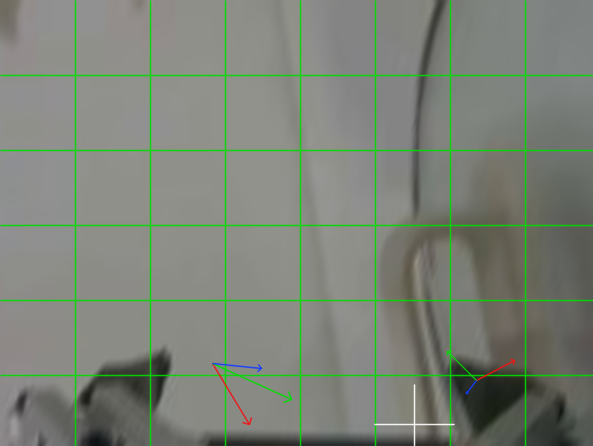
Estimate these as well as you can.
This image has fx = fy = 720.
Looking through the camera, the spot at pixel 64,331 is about 597 mm away.
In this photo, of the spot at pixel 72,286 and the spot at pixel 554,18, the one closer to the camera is the spot at pixel 554,18.
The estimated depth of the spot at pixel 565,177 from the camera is 243 mm.
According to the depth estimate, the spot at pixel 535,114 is 252 mm from the camera.
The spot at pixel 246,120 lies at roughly 612 mm from the camera.
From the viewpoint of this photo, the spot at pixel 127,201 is 600 mm away.
